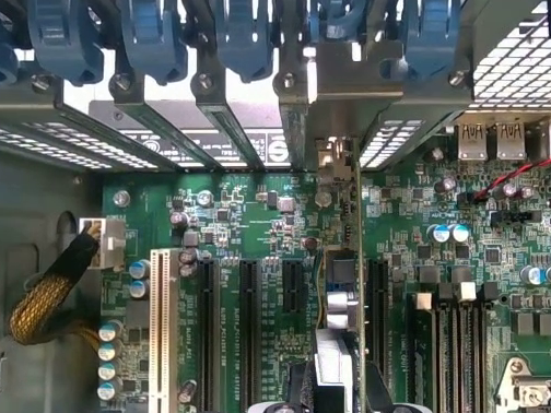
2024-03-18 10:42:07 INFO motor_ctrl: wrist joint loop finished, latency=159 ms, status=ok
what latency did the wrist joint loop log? 159 ms
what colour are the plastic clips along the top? the clips along the top are blue.
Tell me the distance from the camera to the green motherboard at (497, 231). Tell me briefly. Estimated at 206 mm.
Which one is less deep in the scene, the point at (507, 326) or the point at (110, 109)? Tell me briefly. The point at (110, 109), I think.
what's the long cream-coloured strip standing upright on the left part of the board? it's an expansion card slot.
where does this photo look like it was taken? it's inside an open computer case.
